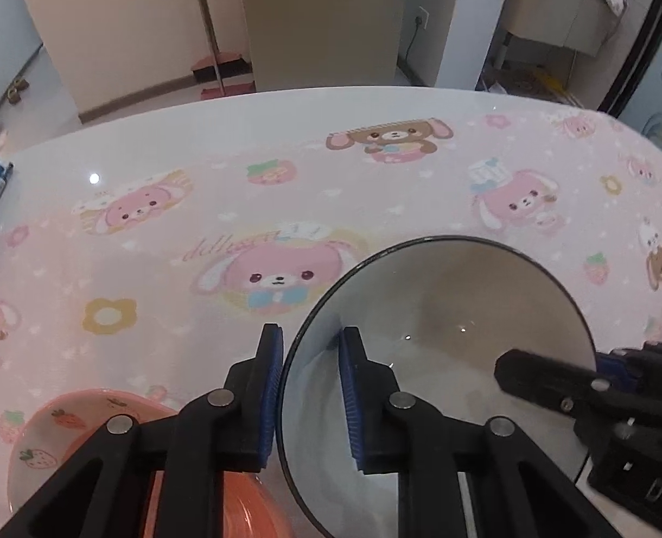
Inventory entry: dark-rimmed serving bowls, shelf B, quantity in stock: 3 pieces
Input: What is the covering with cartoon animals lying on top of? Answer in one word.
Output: Table
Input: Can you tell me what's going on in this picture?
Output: Black gripper jaws are at a white bowl with a dark rim, beside a pink bowl with strawberry drawings, on a table covered with a pink cartoon-animal cloth.
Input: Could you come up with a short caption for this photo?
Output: A robot gripper reaches for tableware on a cheerful pink tabletop.
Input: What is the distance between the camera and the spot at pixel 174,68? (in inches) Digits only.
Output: 46.1
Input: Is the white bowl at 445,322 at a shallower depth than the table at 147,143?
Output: yes
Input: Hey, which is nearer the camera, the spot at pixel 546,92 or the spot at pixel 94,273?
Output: spot at pixel 94,273
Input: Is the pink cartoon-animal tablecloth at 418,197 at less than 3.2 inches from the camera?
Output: no
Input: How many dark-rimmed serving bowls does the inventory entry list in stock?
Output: 3 pieces
